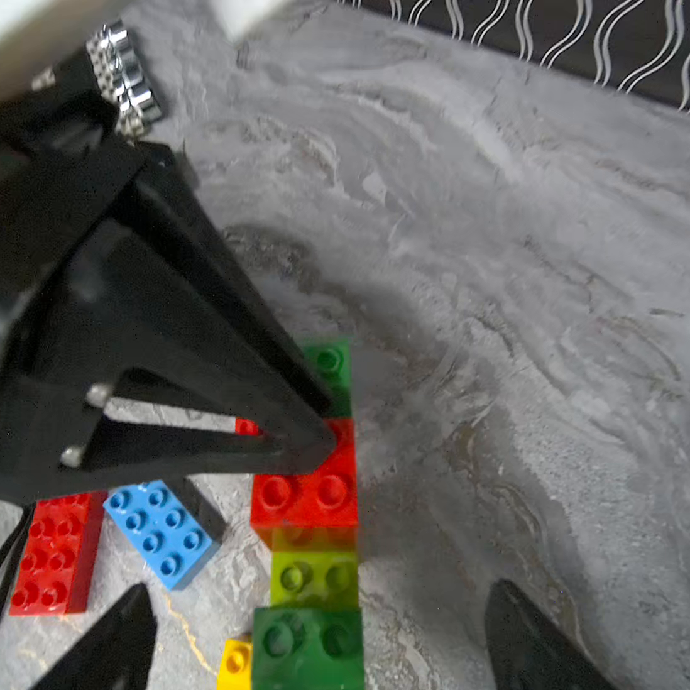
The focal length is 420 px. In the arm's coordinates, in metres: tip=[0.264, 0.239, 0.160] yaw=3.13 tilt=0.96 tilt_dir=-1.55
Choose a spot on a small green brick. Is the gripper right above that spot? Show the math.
Small green brick: at (307, 671)
Going straight down, the gripper lands at: (331, 611)
Offset right in the image ≈ -0.006 m
Offset up in the image ≈ -0.013 m
Image right, in the arm's axes = (cos(yaw), sin(yaw)) = (cos(3.13), sin(3.13)) = (-1.000, 0.012)
Image up, in the arm's axes = (-sin(yaw), cos(yaw)) = (-0.012, -1.000)
Move = offset right · image right + offset up · image up = -0.006 · (-1.000, 0.012) + (-0.013) · (-0.012, -1.000) = (0.006, 0.013) m
New position = tip + move = (0.264, 0.239) + (0.006, 0.013) = (0.270, 0.252) m
Length of the move = √(0.006² + 0.013²) = 0.014 m
Lined up (within 0.02 m)? 0.014 < 0.02, so yes
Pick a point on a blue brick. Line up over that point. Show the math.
Blue brick: at (148, 511)
Going straight down, the gripper lands at: (331, 611)
Offset right in the image ≈ -0.108 m
Offset up in the image ≈ 0.047 m
Image right, in the arm's axes = (cos(yaw), sin(yaw)) = (cos(3.13), sin(3.13)) = (-1.000, 0.012)
Image up, in the arm's axes = (-sin(yaw), cos(yaw)) = (-0.012, -1.000)
Move = offset right · image right + offset up · image up = -0.108 · (-1.000, 0.012) + 0.047 · (-0.012, -1.000) = (0.107, -0.048) m
New position = tip + move = (0.264, 0.239) + (0.107, -0.048) = (0.371, 0.191) m
Length of the move = √(0.107² + (-0.048)²) = 0.117 m
Lined up before the move (within 0.02 m)? 0.117 ≥ 0.02, so no
